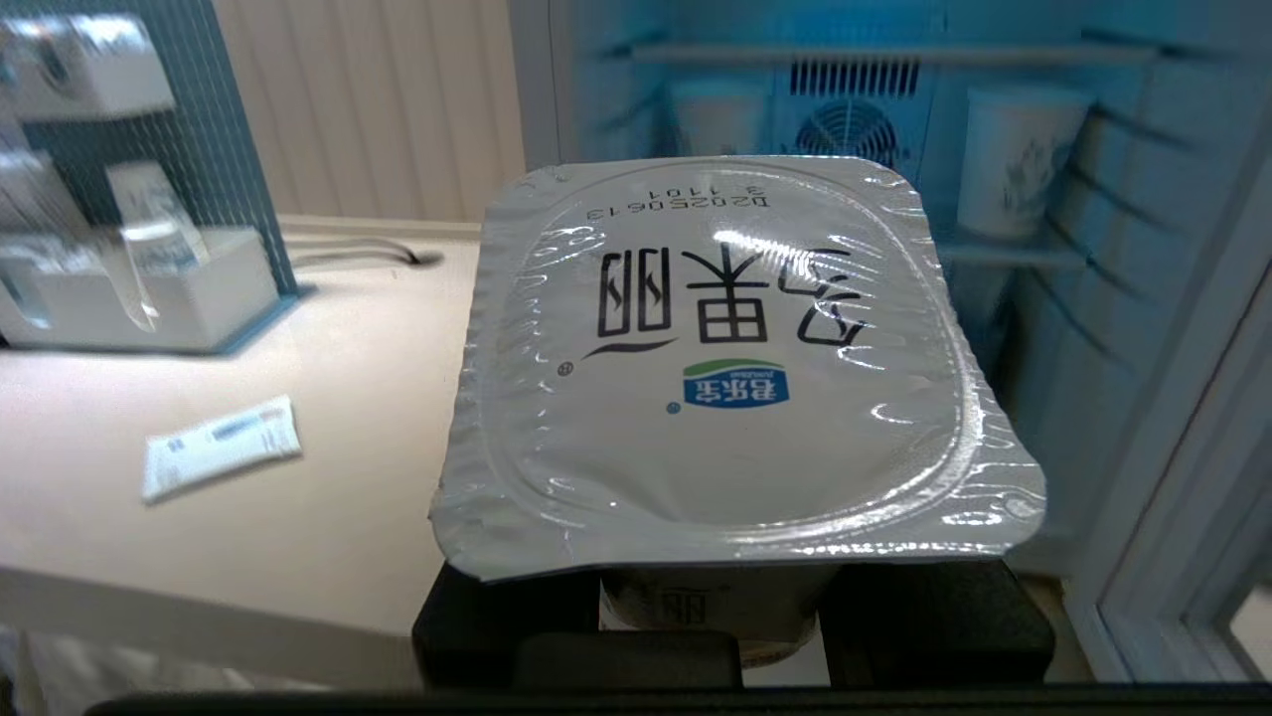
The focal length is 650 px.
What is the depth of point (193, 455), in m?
0.577
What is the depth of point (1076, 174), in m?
0.413
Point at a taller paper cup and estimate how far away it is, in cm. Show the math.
Position in the image: (1013, 158)
Opposite edges: (1016, 238), (1031, 84)
Apparent size = √((1031 - 1016)² + (238 - 84)²) = 155 px
Physical size ≈ 9.7 cm
Distance from the camera = focal length · physical size / apparent size = 650 · 9.7 / 155 = 40.7 cm
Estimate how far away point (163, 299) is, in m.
0.714
